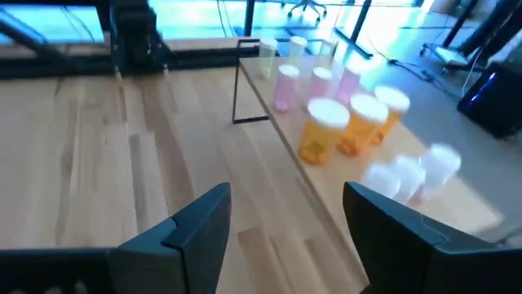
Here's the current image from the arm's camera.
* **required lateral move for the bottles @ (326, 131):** right
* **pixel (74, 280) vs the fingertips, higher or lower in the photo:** lower
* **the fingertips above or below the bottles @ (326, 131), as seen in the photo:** below
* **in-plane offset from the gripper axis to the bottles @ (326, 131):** right by 2 inches, down by 1 inch
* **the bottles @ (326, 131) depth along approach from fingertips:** 7 inches
